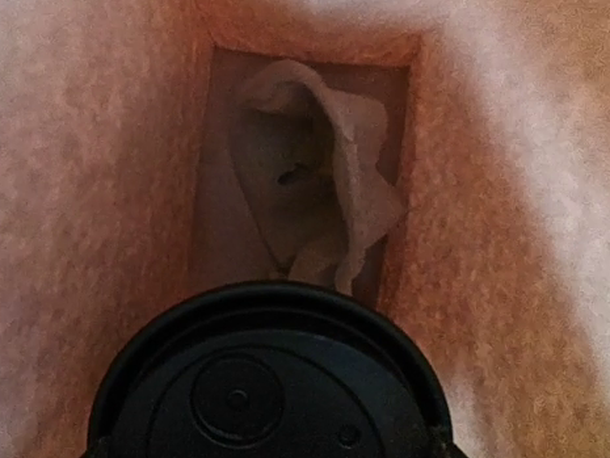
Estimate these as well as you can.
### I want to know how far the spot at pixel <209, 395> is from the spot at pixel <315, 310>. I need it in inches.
1.1in

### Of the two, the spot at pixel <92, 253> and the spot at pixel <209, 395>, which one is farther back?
The spot at pixel <92, 253>

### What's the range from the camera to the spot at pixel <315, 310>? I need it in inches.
3.7in

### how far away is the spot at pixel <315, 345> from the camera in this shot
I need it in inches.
3.5in

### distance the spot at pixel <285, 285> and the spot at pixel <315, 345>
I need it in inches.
0.6in

